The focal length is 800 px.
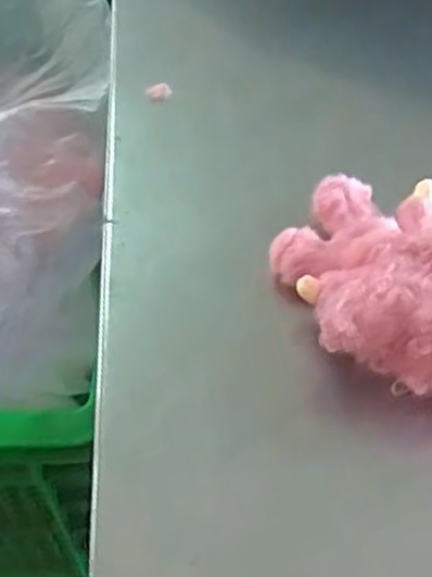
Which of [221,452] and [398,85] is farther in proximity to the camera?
[398,85]

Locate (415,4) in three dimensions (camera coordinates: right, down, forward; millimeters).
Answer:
(126, -179, 484)

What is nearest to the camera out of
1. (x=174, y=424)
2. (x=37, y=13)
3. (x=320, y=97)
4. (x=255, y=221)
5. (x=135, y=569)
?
(x=135, y=569)

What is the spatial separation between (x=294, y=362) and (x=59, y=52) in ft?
1.041

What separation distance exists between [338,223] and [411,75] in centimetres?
14.0

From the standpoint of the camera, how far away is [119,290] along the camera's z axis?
369mm

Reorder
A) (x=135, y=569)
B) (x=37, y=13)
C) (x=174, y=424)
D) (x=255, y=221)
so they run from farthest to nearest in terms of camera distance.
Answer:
(x=37, y=13), (x=255, y=221), (x=174, y=424), (x=135, y=569)

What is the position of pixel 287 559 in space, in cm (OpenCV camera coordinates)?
(2.7, 10.1, 31.1)

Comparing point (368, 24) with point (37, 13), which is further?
point (37, 13)

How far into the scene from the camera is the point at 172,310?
365 millimetres

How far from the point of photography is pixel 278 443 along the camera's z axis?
337mm

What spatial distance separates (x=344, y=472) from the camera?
33.3cm

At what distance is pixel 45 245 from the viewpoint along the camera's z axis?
40.8cm

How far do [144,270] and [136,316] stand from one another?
26mm

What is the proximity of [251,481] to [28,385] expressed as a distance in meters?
0.195

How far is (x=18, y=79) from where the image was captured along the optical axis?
571 millimetres

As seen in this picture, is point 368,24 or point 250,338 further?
point 368,24

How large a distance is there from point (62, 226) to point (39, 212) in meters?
0.014

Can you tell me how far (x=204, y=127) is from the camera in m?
0.429

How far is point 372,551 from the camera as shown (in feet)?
1.028

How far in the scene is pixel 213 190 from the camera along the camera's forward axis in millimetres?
408

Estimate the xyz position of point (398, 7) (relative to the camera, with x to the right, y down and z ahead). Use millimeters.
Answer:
(114, -176, 480)

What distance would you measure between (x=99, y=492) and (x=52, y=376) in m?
0.198
